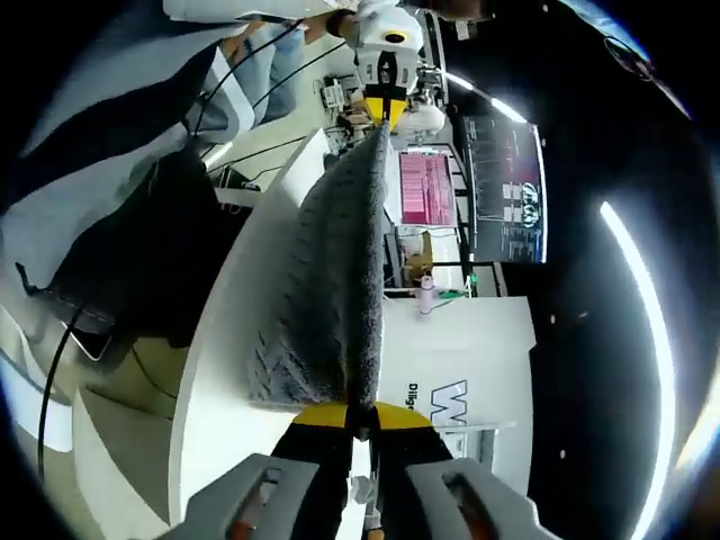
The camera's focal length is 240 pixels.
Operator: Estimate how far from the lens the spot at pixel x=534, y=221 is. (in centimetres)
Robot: Roughly 72.2 cm.
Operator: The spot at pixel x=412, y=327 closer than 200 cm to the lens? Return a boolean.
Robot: False
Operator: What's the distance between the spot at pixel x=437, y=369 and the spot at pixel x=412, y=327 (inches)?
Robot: Roughly 24.4 in.
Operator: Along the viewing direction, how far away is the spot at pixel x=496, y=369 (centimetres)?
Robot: Roughly 249.7 cm.
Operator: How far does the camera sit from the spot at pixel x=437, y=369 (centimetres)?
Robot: Roughly 270.4 cm.
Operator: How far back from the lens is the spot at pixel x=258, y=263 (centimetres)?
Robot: Roughly 28.9 cm.
